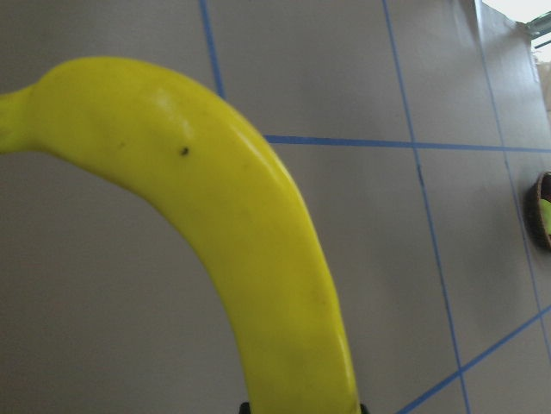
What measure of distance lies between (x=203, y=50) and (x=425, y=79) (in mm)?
495

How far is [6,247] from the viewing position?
316 mm

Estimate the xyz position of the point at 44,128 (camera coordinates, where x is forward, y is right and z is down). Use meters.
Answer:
(0.121, -0.070, -0.024)

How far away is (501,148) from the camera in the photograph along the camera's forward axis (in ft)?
3.137

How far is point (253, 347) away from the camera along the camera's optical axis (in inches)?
4.83

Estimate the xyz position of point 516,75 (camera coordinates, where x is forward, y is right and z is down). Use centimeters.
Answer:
(110.0, 66.7, -36.7)

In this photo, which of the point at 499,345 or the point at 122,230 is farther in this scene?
the point at 499,345

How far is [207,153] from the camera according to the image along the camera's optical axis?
0.111 m

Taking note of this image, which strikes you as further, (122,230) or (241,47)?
(241,47)

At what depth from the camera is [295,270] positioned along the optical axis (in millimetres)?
118

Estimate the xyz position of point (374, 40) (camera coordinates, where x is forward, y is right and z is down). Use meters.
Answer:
(0.688, 0.170, -0.290)

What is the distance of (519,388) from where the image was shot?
0.818 m

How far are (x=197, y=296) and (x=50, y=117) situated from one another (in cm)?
31.5

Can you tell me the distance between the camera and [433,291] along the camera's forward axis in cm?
68.0

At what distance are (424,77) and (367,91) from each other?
20.2cm

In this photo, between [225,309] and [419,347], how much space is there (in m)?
0.590

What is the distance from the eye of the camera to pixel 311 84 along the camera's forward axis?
1.866ft

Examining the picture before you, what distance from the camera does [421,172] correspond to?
71.4 cm

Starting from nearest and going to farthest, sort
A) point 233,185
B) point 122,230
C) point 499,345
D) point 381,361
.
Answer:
1. point 233,185
2. point 122,230
3. point 381,361
4. point 499,345

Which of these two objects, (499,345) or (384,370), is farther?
(499,345)

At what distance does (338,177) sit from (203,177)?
478 mm

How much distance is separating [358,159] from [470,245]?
1.125ft

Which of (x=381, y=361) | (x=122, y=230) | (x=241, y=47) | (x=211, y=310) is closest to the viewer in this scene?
(x=122, y=230)
